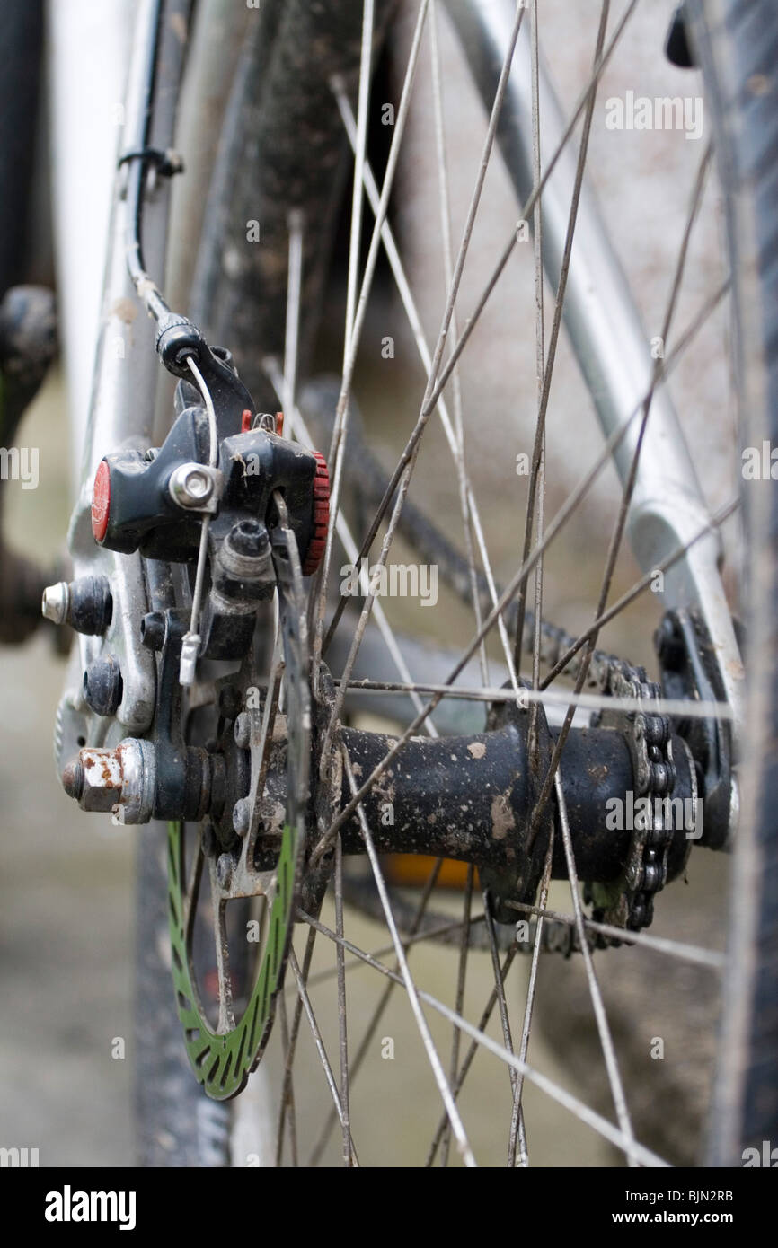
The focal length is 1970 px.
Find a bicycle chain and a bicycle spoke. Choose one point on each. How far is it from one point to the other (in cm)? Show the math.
Bicycle chain: pixel (646, 777), depth ≈ 55.7 cm
Bicycle spoke: pixel (624, 493), depth ≈ 58.2 cm
Difference in the image plane ≈ 8.2 cm
Depth difference = 58.2 - 55.7 = 2.5 cm
Straight-line distance = sqrt(difference in the image plane^2 + depth difference^2) = sqrt(8.2^2 + 2.5^2) = 8.6 cm
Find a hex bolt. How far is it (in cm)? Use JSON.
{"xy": [115, 780], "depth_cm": 55.7}
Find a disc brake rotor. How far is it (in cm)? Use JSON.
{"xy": [282, 889], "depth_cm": 50.3}
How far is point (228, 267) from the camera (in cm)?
82.7
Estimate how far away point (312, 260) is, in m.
0.833
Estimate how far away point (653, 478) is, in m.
0.644
